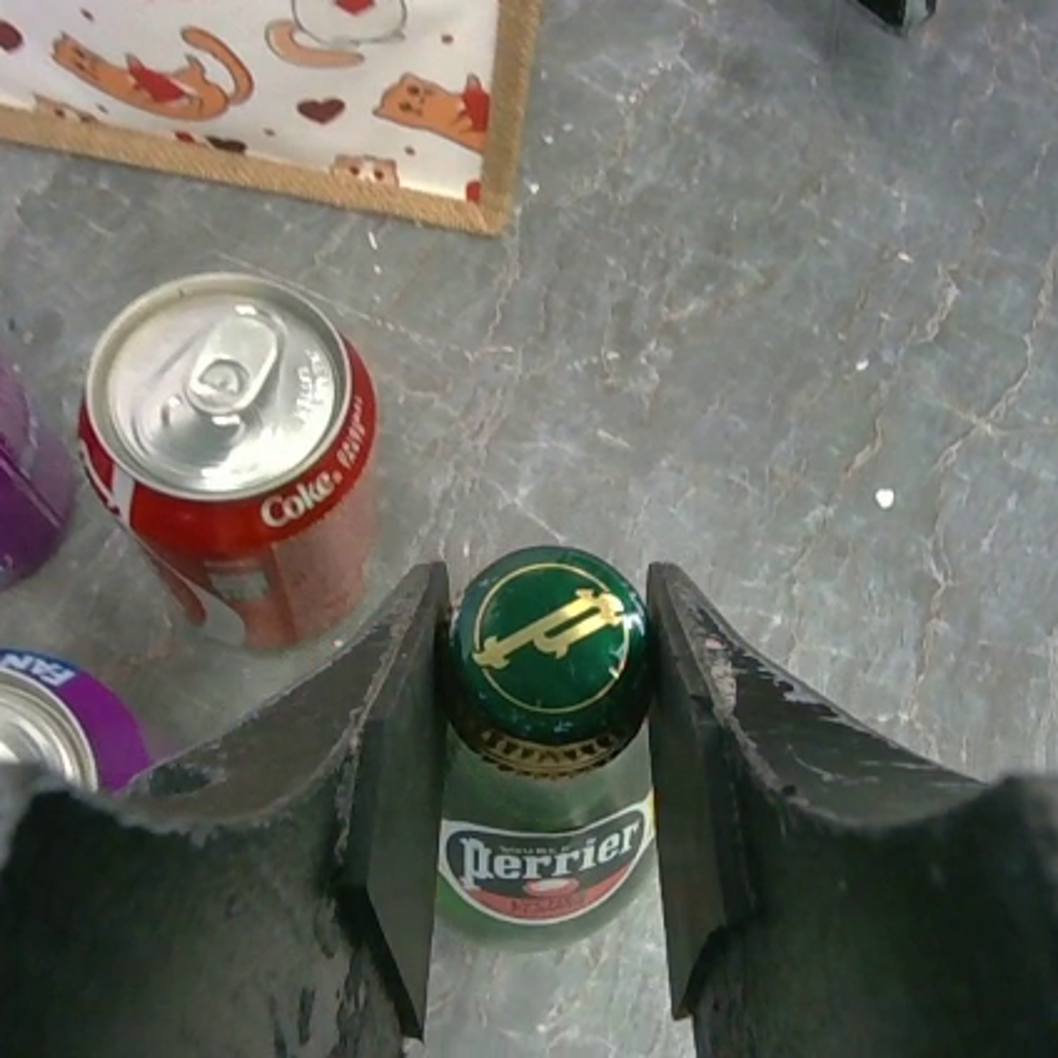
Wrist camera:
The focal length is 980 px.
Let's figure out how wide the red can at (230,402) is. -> 5.9 cm.
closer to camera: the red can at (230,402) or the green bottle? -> The green bottle.
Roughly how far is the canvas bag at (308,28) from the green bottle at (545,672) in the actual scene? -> 24.2 cm.
